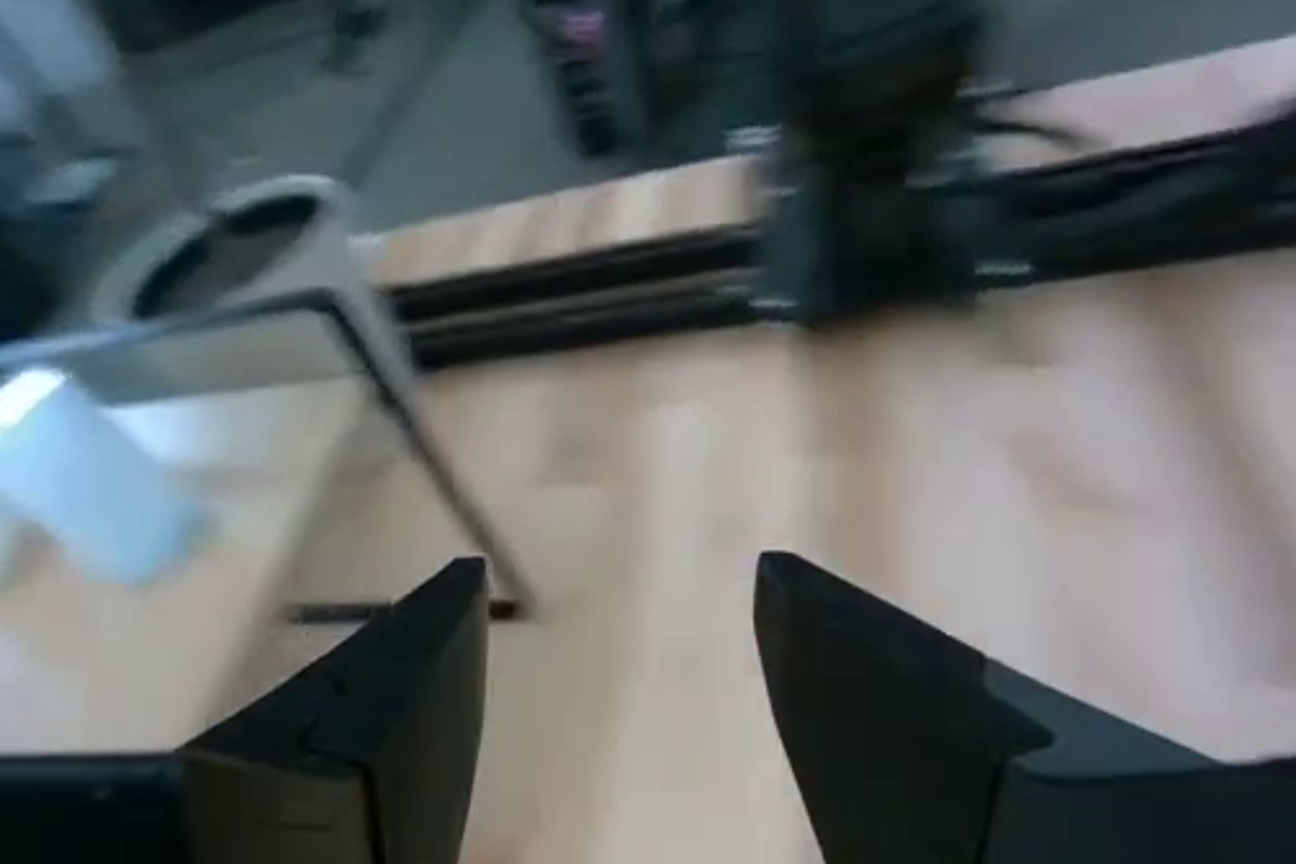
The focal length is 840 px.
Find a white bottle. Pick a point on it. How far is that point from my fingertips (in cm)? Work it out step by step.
Where the fingertips would meet: at (620, 594), depth ≈ 11.0 cm
White bottle: at (63, 464), depth ≈ 22.0 cm
Forward = object depth − fingertip depth = 22.0 − 11.0 = 11.0 cm
Right of the fingertips ≈ -13.8 cm
Down from the fingertips ≈ -1.5 cm
Total distance = √(forward² + right² + down²) = √(11.0² + (-13.8)² + (-1.5)²) = 17.7 cm
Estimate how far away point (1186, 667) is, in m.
0.265
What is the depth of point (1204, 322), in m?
0.353
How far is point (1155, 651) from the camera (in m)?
0.271
